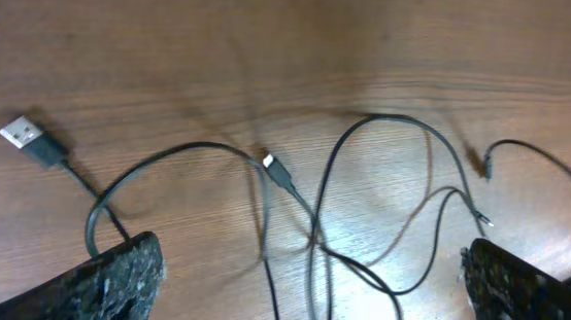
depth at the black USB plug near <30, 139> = 168 mm
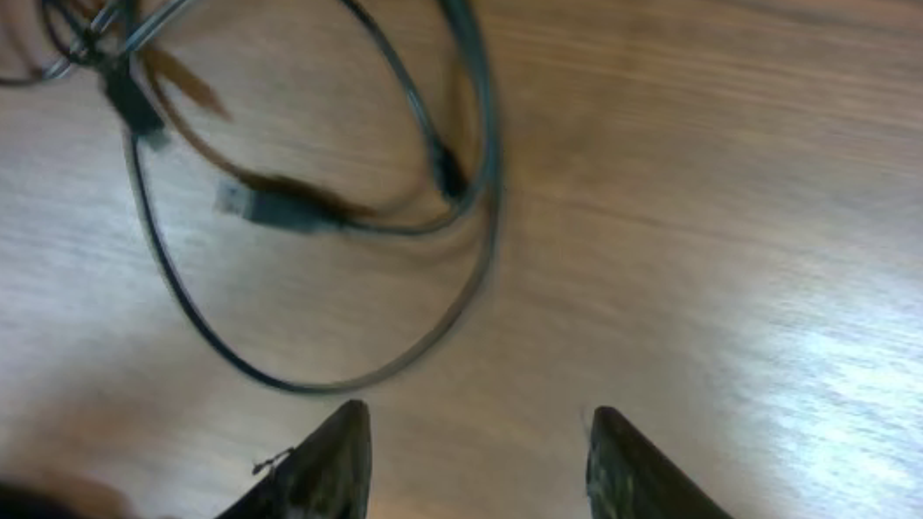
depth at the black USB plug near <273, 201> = 216 mm
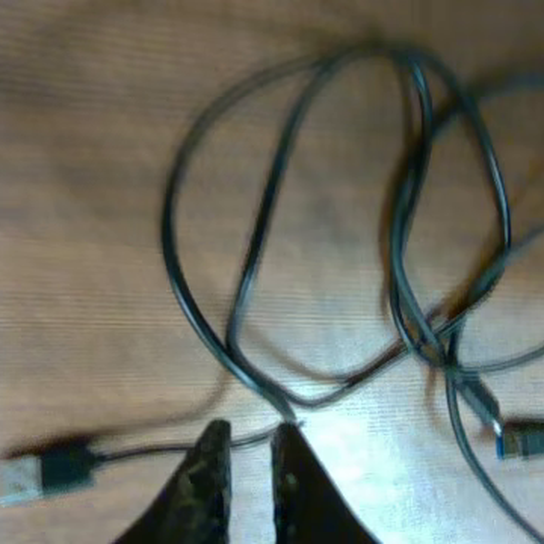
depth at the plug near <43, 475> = 161 mm
